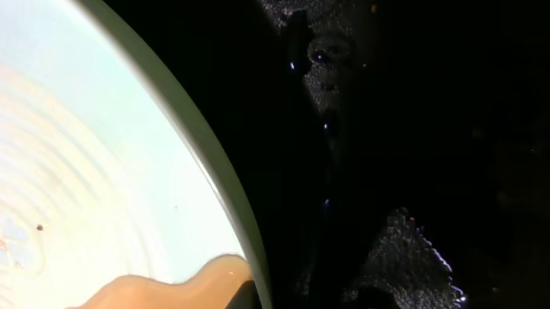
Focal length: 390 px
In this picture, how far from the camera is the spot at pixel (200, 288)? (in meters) 0.101 meters or so.
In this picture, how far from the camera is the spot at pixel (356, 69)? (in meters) 0.074 meters or so.
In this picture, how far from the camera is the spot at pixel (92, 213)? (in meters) 0.104 meters or so.
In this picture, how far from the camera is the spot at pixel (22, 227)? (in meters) 0.116 meters or so.
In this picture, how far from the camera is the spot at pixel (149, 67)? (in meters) 0.082 meters or so.
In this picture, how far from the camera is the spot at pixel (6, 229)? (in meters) 0.119 meters or so.
